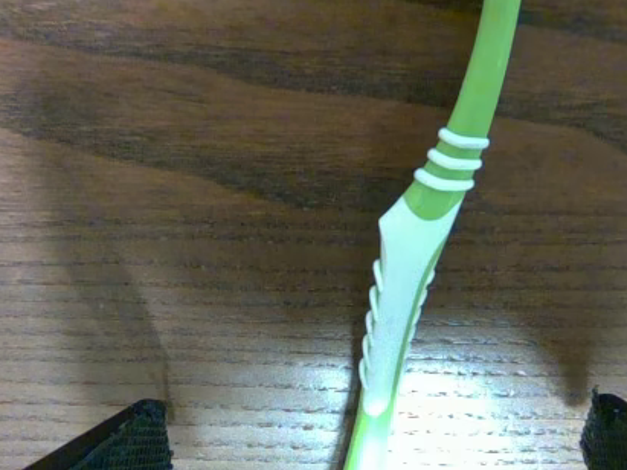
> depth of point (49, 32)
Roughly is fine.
0.09 m
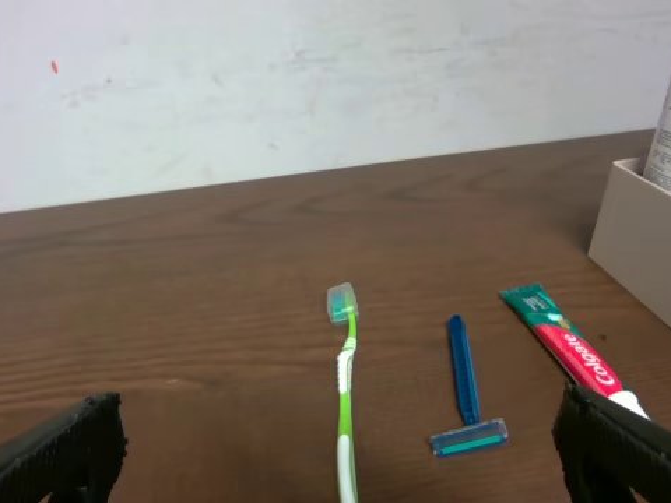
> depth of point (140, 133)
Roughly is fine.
0.56 m
